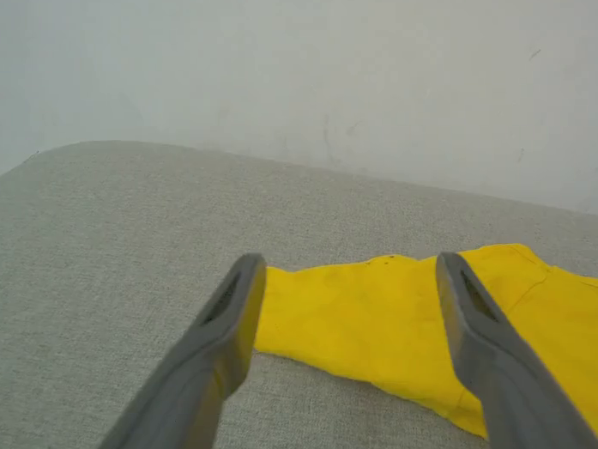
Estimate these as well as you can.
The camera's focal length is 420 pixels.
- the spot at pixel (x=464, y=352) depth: 3 inches
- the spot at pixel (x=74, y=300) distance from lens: 11 inches
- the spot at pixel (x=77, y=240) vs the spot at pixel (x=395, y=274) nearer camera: The spot at pixel (x=395, y=274)
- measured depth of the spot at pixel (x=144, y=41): 23 inches
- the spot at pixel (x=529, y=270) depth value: 11 inches
